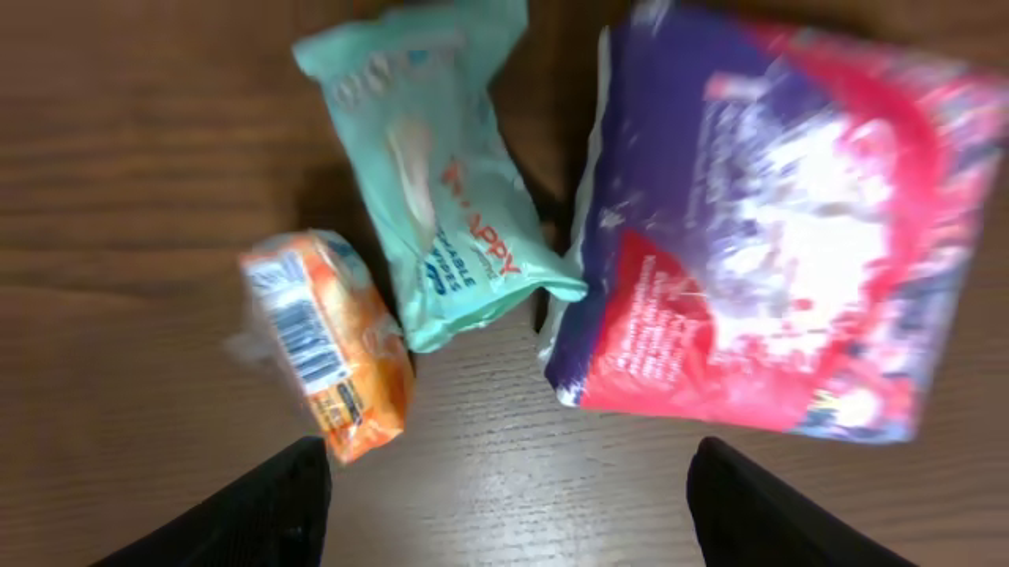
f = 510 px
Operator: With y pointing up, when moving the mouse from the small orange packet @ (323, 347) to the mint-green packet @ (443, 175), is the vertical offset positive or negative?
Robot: Positive
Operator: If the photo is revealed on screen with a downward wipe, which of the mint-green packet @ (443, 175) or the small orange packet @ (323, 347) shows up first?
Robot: The mint-green packet
